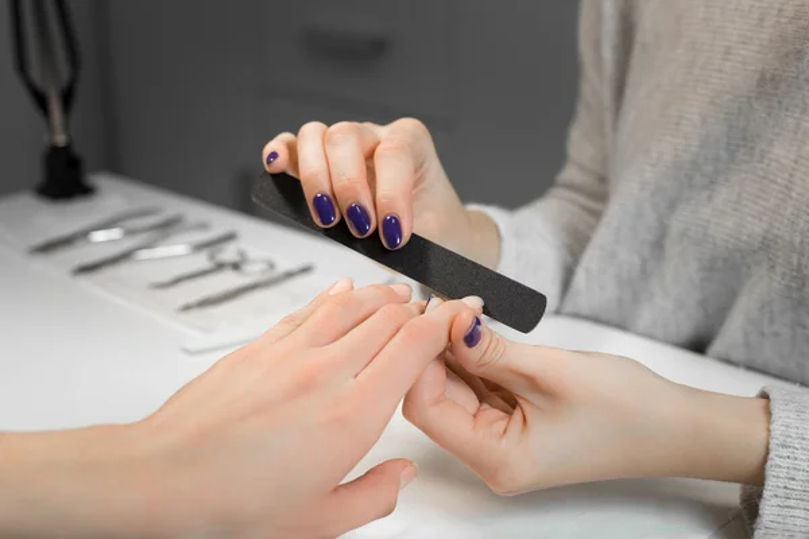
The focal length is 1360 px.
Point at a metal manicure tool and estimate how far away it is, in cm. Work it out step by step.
Location: (158, 249)
Endpoints: (73, 268), (235, 232)
Apparent size = √((235 − 73)² + (268 − 232)²) = 166 px
Physical size ≈ 12.2 cm
Depth = focal length × physical size / apparent size = 1360 × 12.2 / 166 = 100.0 cm
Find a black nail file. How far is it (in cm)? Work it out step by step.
Location: (415, 259)
Endpoints: (254, 189), (540, 315)
Apparent size = √((540 − 254)² + (315 − 189)²) = 313 px
Physical size ≈ 16.0 cm
Depth = focal length × physical size / apparent size = 1360 × 16.0 / 313 = 69.5 cm
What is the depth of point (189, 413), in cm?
60.6
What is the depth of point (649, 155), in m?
0.818
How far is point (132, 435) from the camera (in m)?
0.606
